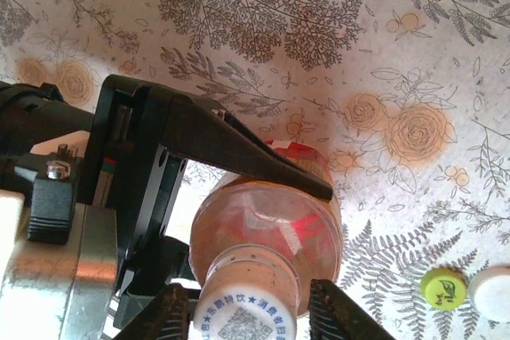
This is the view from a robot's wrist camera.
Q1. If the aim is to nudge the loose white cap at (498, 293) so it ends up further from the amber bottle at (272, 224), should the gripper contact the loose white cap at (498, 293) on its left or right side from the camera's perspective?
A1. left

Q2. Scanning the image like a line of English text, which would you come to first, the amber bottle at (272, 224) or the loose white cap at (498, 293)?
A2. the amber bottle

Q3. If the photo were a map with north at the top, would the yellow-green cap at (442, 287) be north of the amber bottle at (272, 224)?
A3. no

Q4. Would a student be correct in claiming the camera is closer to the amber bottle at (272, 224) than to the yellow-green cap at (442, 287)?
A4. yes

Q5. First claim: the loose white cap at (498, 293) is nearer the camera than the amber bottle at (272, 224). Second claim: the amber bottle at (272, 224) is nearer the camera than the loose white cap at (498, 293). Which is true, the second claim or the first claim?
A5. the second claim

